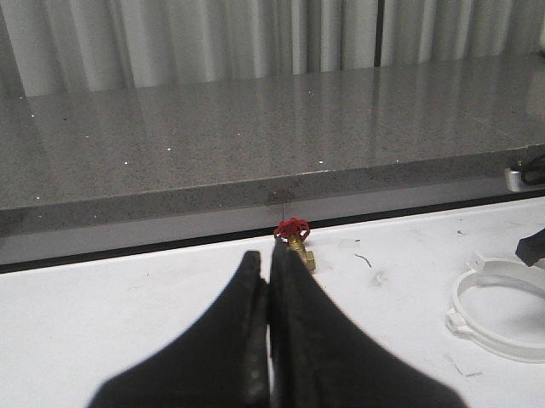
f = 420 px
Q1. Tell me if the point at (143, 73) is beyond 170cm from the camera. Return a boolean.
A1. false

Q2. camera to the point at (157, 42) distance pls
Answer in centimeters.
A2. About 111.4cm from the camera.

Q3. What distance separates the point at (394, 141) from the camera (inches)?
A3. It's about 26.8in away.

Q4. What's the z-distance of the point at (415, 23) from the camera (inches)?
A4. The camera is 47.4in from the point at (415, 23).

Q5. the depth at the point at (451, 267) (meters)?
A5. It's 0.536m away.

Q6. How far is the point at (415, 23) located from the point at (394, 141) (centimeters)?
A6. They're about 68.8cm apart.

